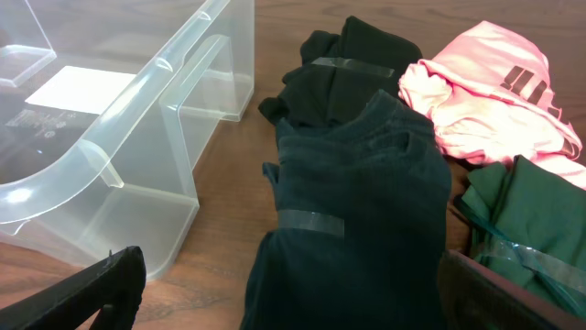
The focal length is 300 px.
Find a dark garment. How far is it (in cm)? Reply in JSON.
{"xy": [366, 202], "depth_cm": 20.7}
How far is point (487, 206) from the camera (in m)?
0.20
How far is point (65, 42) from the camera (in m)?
0.41
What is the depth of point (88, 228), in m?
0.14
